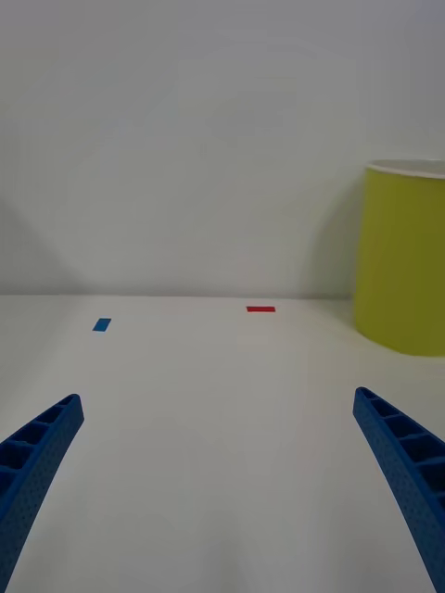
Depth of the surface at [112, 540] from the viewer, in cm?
Approximately 26.0 cm.
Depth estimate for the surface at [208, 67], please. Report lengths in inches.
It's about 18.8 in away.
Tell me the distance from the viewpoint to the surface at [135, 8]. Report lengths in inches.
The camera is 17.7 in from the surface at [135, 8].
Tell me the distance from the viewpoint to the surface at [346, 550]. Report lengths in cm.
That's 25.7 cm.
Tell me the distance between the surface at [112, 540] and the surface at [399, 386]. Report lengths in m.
0.335 m or so.
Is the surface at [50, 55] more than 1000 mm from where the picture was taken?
No
